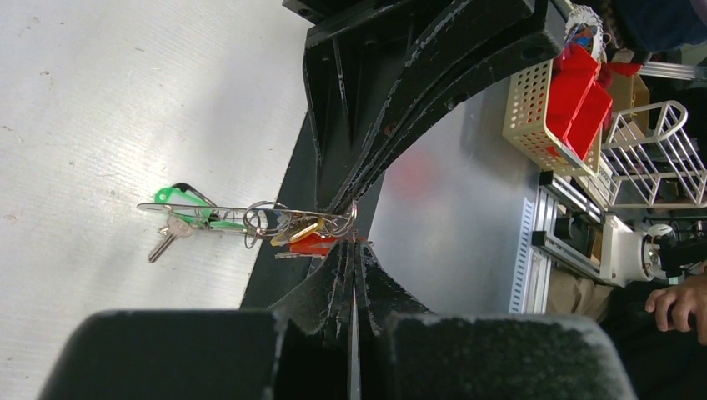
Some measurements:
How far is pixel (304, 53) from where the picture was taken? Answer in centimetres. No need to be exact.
17 centimetres

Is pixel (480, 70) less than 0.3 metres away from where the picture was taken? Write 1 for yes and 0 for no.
1

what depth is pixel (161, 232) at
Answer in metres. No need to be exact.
0.32 metres

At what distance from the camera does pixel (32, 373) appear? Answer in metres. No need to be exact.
0.26 metres

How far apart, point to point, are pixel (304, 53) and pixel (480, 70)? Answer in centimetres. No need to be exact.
8 centimetres

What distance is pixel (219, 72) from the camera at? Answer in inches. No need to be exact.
14 inches

